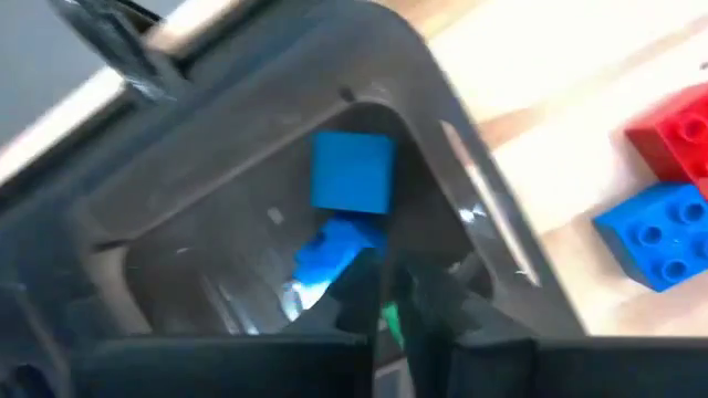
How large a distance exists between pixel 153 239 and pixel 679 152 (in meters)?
0.245

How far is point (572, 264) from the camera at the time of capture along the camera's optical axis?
0.536ft

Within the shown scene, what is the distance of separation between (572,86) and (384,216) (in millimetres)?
101

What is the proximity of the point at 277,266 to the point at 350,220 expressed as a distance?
1.95 inches

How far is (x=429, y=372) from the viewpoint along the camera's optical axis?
71 millimetres

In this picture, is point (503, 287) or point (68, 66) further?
point (68, 66)

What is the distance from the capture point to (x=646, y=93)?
0.494ft

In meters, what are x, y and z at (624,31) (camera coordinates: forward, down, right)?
(0.149, -0.072, 0.113)

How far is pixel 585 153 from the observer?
157mm

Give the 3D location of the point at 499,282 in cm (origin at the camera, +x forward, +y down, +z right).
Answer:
(16.8, 3.8, 6.7)

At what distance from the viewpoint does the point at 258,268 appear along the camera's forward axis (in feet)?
0.615

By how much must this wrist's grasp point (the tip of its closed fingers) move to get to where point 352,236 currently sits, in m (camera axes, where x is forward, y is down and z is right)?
(0.051, -0.004, -0.012)

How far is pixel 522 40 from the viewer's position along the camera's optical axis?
156mm

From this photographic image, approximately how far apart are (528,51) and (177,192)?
0.596 ft

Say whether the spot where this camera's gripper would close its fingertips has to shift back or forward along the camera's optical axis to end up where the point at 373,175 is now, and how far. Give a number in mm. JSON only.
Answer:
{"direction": "forward", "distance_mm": 45}

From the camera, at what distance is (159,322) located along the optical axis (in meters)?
0.201

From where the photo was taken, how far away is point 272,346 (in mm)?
34

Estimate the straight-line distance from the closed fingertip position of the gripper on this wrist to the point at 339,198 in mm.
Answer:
55

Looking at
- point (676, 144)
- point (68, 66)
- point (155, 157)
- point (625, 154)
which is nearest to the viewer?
point (676, 144)

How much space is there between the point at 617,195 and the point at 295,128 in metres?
0.150

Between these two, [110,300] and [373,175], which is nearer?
[373,175]

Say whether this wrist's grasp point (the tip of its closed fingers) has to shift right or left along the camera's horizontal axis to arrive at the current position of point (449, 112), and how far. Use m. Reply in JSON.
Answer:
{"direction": "right", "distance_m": 0.033}

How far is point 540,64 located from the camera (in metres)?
0.156

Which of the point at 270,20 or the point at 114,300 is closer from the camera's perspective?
the point at 270,20

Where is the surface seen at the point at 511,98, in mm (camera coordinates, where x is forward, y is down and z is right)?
(160, -46, 70)

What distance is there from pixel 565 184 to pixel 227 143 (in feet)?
0.528

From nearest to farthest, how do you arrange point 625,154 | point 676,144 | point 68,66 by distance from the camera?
point 676,144, point 625,154, point 68,66
